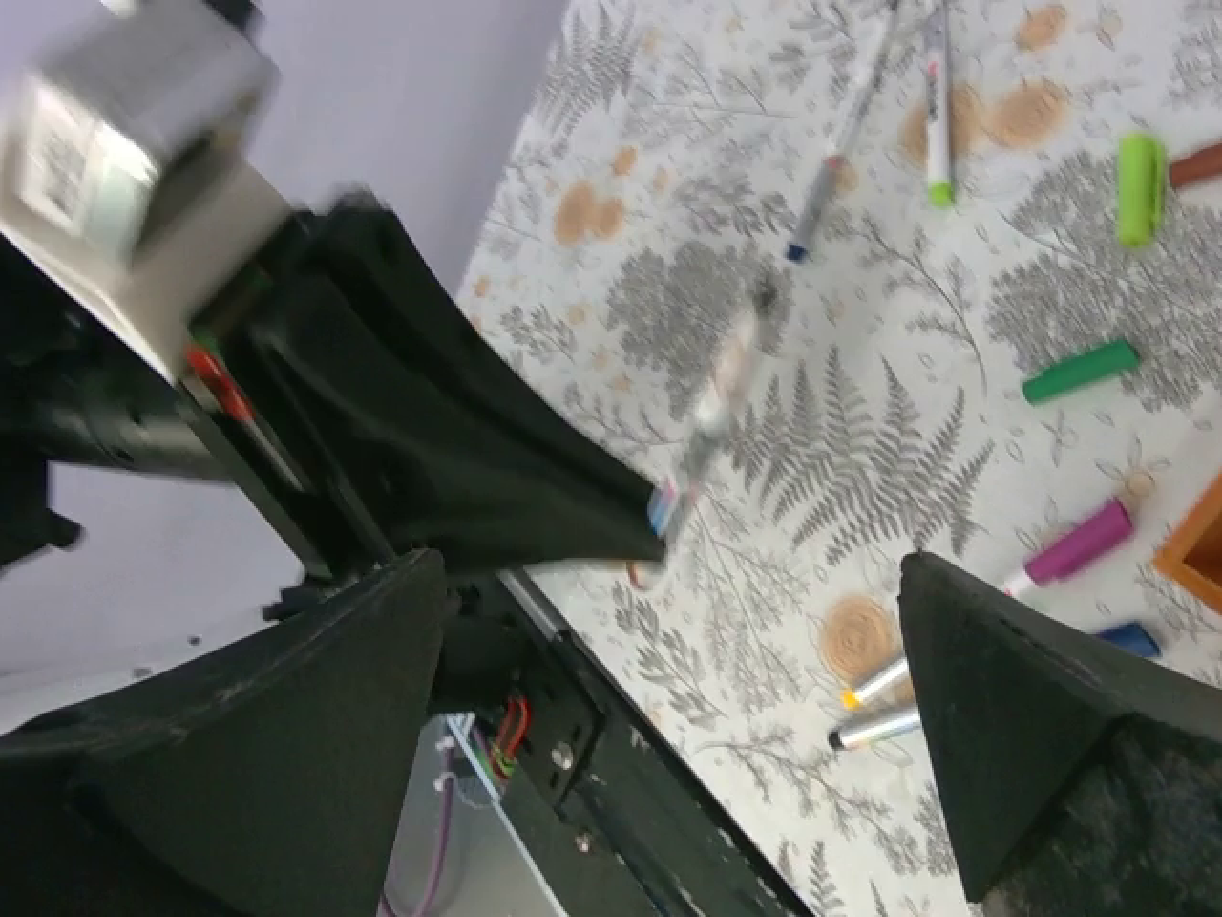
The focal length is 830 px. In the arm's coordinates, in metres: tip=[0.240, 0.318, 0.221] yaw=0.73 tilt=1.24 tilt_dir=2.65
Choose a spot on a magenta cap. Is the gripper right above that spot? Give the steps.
Magenta cap: at (1104, 530)
Spot straight below the gripper: (1106, 604)
Error right in the image ≈ 0.005 m
Error up in the image ≈ 0.025 m
Image right, in the arm's axes = (cos(yaw), sin(yaw)) = (cos(0.73), sin(0.73)) = (0.745, 0.667)
Image up, in the arm's axes = (-sin(yaw), cos(yaw)) = (-0.667, 0.745)
Move = error right · image right + error up · image up = 0.005 · (0.745, 0.667) + 0.025 · (-0.667, 0.745) = (-0.013, 0.022) m
Target = tip + move = (0.240, 0.318) + (-0.013, 0.022) = (0.227, 0.340) m
Length of the move = √((-0.013)² + 0.022²) = 0.026 m
Lined up (within 0.02 m)? 0.026 ≥ 0.02, so no
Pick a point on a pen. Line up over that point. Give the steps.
Pen: at (867, 81)
Spot straight below the gripper: (1106, 604)
Error right in the image ≈ -0.086 m
Error up in the image ≈ 0.262 m
Image right, in the arm's axes = (cos(yaw), sin(yaw)) = (cos(0.73), sin(0.73)) = (0.745, 0.667)
Image up, in the arm's axes = (-sin(yaw), cos(yaw)) = (-0.667, 0.745)
Move = error right · image right + error up · image up = -0.086 · (0.745, 0.667) + 0.262 · (-0.667, 0.745) = (-0.239, 0.138) m
Target = tip + move = (0.240, 0.318) + (-0.239, 0.138) = (0.001, 0.456) m
Length of the move = √((-0.239)² + 0.138²) = 0.276 m
Already lined up (within 0.02 m)? 0.276 ≥ 0.02, so no
